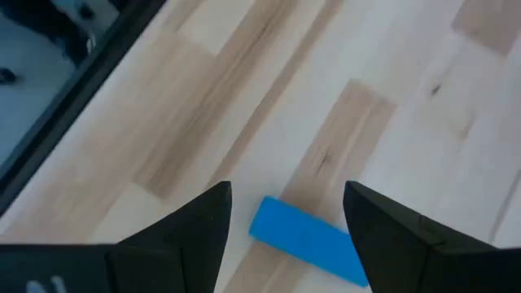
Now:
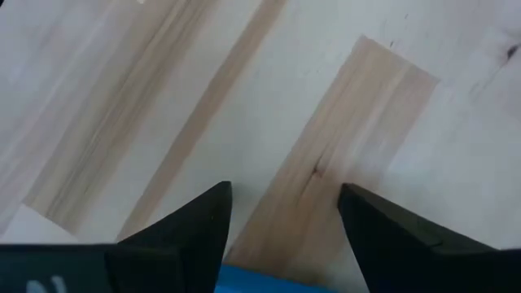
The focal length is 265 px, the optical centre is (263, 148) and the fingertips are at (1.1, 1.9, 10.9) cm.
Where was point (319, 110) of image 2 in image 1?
[326, 122]
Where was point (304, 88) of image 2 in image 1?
[317, 108]
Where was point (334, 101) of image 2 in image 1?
[335, 116]
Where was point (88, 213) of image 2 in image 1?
[176, 186]
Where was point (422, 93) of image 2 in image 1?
[387, 113]
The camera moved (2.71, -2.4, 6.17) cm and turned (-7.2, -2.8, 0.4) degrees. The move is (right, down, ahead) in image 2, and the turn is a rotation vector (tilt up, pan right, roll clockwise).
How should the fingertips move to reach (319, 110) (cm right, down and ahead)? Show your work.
Match in image 1: (326, 122)
Lens distortion: small
Without the rotation = (326, 122) rotated by (7.2, 2.8, -0.4) degrees = (341, 87)
Shift in y = 87 − 110 = -23 px
Pixels from centre = 87 − 148 = -61 px
Depth = (focal length × move down − pixels from centre × move ahead) ÷ shift = (265 × (-2.4) − (-61) × 6.17) ÷ (-23) = (-636 − (-376.37)) ÷ (-23) = -259.63 ÷ (-23) = 11.3 cm
Right of the camera = (x − centre x) × depth ÷ focal length = (319 − 263) × 11.3 ÷ 265 = 2.4 cm
Down from the camera = (y − centre y) × depth ÷ focal length = (110 − 148) × 11.3 ÷ 265 = -1.6 cm
Offset = (right, down, depth) − fingertips = (2.4, -1.6, 11.3) − (1.1, 1.9, 10.9) = (1.3, -3.5, 0.4) cm
Between the fingers? no
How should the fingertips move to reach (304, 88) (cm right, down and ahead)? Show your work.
Match in image 1: (317, 108)
Lens distortion: small
Without the rotation = (317, 108) rotated by (7.2, 2.8, -0.4) degrees = (332, 72)
Shift in x = 332 − 304 = 28 px
Pixels from centre = 332 − 263 = 69 px
Depth = (focal length × move right − pixels from centre × move ahead) ÷ shift = (265 × 2.71 − 69 × 6.17) ÷ 28 = (718.15 − 425.73) ÷ 28 = 292.42 ÷ 28 = 10.4 cm
Right of the camera = (x − centre x) × depth ÷ focal length = (304 − 263) × 10.4 ÷ 265 = 1.6 cm
Down from the camera = (y − centre y) × depth ÷ focal length = (88 − 148) × 10.4 ÷ 265 = -2.4 cm
Offset = (right, down, depth) − fingertips = (1.6, -2.4, 10.4) − (1.1, 1.9, 10.9) = (0.5, -4.3, -0.5) cm
Between the fingers? no
